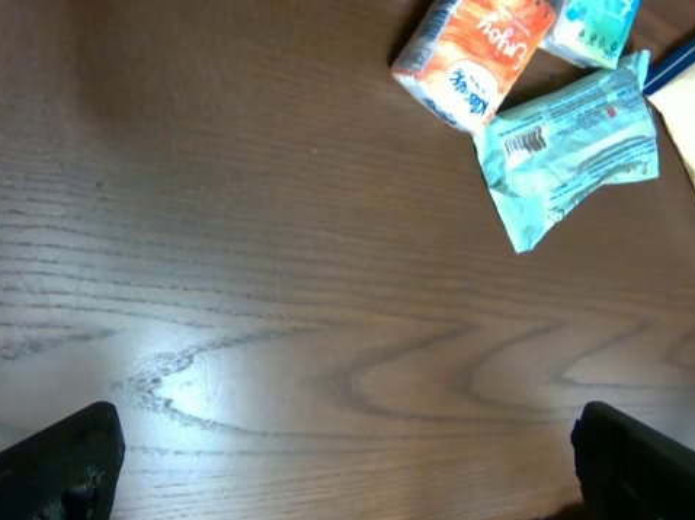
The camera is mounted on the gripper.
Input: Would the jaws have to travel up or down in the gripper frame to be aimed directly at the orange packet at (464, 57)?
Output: Up.
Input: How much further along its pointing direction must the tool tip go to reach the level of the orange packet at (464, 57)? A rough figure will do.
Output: ~168 millimeters.
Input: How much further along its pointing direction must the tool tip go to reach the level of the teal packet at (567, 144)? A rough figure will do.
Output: ~193 millimeters.
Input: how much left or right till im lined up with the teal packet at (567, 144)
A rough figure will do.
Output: Right 125 millimeters.
